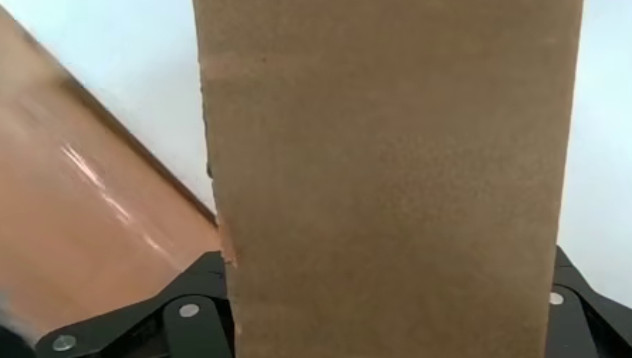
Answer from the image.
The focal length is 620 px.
**What's the depth of the point at (118, 121) in this frame in mm? Roughly is fine.**
around 410 mm

**Where along the depth axis is the point at (600, 230), counting from the camera in mm? Roughly is fine.**
around 433 mm

**How far is the point at (41, 67) from me, looking through this camera in mm? Roughly is fine.**
around 399 mm

**Say the depth of the point at (602, 20). Answer in mm. Roughly is fine.**
around 401 mm

**what is distance of the point at (618, 101) to the camera
Answer in mm. Roughly is fine.**
around 413 mm

**Is the camera more than 200 mm away from the point at (159, 47)?**
yes

**distance camera the point at (87, 84)
Answer in mm. Roughly is fine.**
around 404 mm

